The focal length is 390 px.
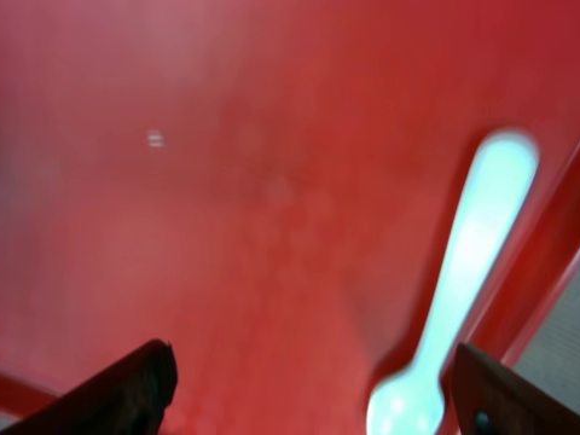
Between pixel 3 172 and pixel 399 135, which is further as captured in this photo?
pixel 3 172

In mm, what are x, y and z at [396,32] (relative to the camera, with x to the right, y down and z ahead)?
(38, -66, 137)

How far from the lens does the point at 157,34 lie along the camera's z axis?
151 millimetres

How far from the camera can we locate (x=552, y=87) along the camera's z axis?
0.133 m

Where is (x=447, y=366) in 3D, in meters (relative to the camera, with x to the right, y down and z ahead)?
(0.073, 0.069, 0.177)

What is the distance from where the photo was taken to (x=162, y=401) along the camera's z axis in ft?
0.297

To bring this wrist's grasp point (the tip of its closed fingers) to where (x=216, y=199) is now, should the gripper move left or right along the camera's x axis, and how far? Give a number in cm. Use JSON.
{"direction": "left", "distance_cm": 3.6}

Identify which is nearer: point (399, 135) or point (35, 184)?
point (399, 135)

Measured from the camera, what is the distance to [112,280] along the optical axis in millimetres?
194

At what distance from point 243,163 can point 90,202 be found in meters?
0.075

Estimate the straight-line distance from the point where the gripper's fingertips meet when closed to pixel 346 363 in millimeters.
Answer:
100

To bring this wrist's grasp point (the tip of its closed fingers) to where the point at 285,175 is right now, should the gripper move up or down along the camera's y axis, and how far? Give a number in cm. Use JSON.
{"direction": "up", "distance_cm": 5.2}

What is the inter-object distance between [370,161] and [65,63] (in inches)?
5.07

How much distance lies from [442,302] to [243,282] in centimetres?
8.9

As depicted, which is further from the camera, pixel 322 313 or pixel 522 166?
pixel 322 313

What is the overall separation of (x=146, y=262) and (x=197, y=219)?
36 mm

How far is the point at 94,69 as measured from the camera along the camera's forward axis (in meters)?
0.160

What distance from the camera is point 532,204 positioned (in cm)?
14.8

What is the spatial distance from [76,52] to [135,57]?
0.025 meters

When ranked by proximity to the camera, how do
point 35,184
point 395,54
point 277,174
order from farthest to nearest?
1. point 35,184
2. point 277,174
3. point 395,54

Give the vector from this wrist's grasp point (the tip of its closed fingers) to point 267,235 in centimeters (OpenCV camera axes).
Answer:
(-1.4, -2.7, 7.7)

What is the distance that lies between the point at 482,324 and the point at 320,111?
114 mm

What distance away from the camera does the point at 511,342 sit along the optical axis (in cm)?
15.6

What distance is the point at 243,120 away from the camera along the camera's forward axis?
15.7cm

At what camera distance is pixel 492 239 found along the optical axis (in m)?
0.154

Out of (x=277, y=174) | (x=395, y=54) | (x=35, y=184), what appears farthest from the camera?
(x=35, y=184)

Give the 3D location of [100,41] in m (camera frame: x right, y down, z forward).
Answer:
(-0.074, -0.069, 0.156)
